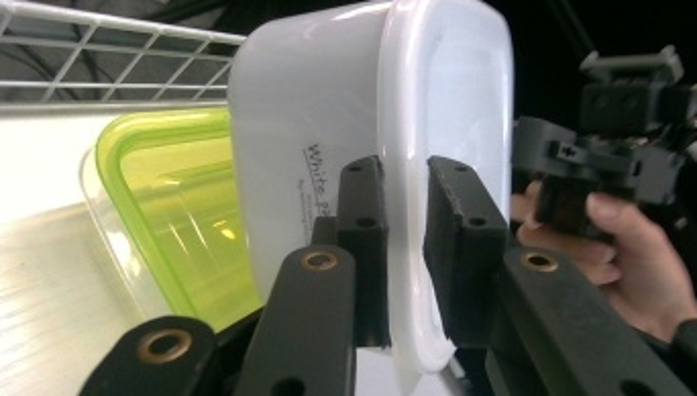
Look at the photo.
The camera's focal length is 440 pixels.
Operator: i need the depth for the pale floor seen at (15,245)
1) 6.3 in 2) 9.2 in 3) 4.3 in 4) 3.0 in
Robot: 1) 6.3 in
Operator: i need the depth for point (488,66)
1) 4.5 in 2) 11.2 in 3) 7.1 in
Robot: 3) 7.1 in
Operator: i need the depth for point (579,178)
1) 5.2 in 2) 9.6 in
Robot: 2) 9.6 in
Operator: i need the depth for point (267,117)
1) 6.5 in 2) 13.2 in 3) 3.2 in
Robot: 1) 6.5 in
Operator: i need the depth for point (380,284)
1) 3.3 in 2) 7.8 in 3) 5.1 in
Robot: 1) 3.3 in
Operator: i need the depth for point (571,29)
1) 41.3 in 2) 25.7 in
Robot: 1) 41.3 in
